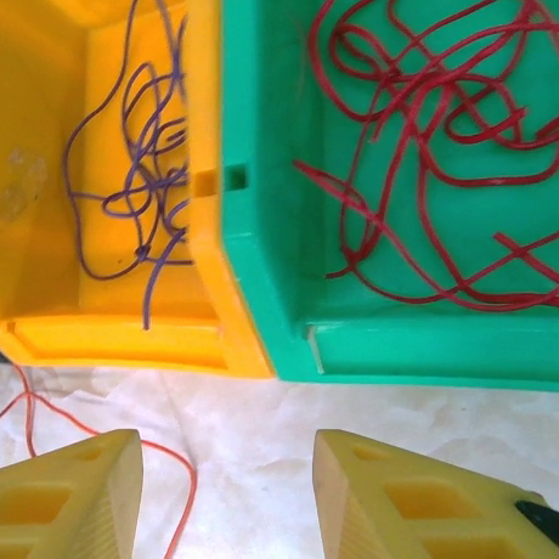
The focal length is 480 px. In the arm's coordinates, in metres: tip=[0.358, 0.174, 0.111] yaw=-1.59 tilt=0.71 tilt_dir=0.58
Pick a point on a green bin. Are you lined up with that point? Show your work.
Green bin: at (371, 328)
Going straight down, the gripper lands at: (339, 391)
Gap right in the picture: about 0.020 m
Gap up in the picture: about 0.024 m
Picture right, in the arm's axes = (cos(yaw), sin(yaw)) = (cos(-1.59), sin(-1.59)) = (-0.019, -1.000)
Picture up, in the arm's axes = (-sin(yaw), cos(yaw)) = (1.000, -0.019)
Move = gap right * picture right + gap up * picture up = 0.020 * (-0.019, -1.000) + 0.024 * (1.000, -0.019) = (0.024, -0.020) m
Target = tip + move = (0.358, 0.174) + (0.024, -0.020) = (0.382, 0.154) m
Length of the move = sqrt(0.024^2 + (-0.020)^2) = 0.031 m
Lined up (within 0.02 m)? 0.031 >= 0.02, so no
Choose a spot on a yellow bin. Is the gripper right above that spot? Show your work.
Yellow bin: at (18, 109)
Going straight down, the gripper lands at: (339, 391)
Gap right in the picture: about -0.123 m
Gap up in the picture: about 0.118 m
Picture right, in the arm's axes = (cos(yaw), sin(yaw)) = (cos(-1.59), sin(-1.59)) = (-0.019, -1.000)
Picture up, in the arm's axes = (-sin(yaw), cos(yaw)) = (1.000, -0.019)
Move = gap right * picture right + gap up * picture up = -0.123 * (-0.019, -1.000) + 0.118 * (1.000, -0.019) = (0.120, 0.121) m
Target = tip + move = (0.358, 0.174) + (0.120, 0.121) = (0.478, 0.295) m
Length of the move = sqrt(0.120^2 + 0.121^2) = 0.170 m
Lined up (within 0.02 m)? 0.170 >= 0.02, so no
